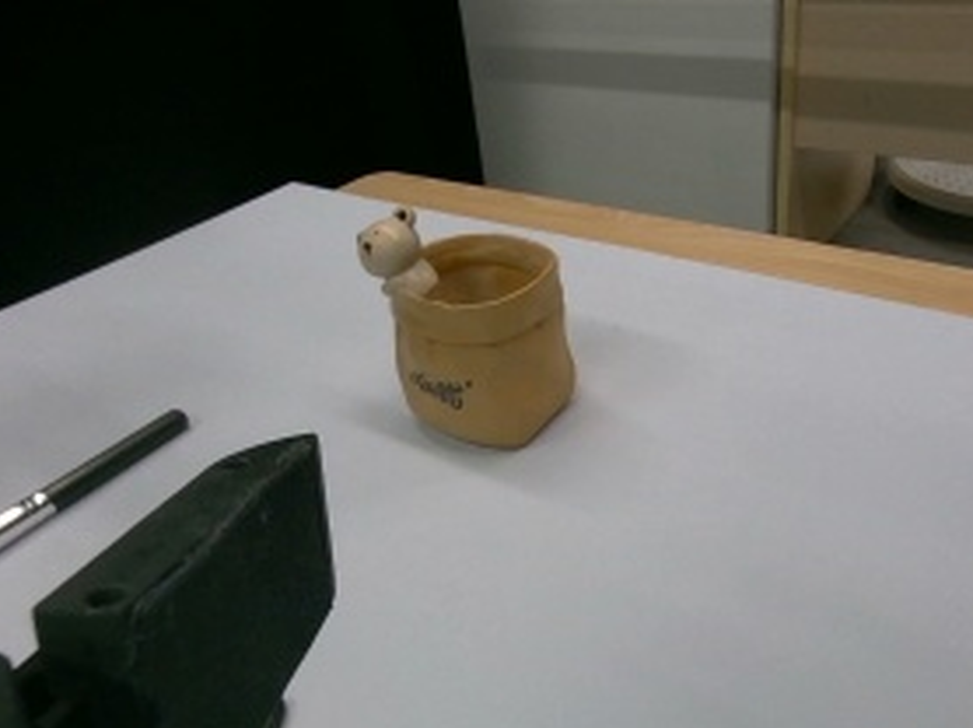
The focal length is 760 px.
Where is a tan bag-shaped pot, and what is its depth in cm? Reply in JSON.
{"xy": [484, 358], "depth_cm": 32.2}
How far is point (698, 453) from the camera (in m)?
0.339
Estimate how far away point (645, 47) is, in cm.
150.6
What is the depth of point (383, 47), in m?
1.429
